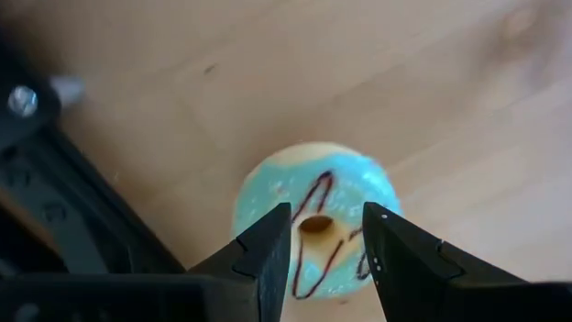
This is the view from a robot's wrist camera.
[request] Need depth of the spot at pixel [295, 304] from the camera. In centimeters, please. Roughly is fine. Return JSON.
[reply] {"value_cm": 19}
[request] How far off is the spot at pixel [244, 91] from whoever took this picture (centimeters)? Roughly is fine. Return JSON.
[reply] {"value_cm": 14}
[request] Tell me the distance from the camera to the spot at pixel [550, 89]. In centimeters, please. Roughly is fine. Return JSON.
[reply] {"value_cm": 14}
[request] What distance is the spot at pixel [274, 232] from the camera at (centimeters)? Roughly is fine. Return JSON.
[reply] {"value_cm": 8}
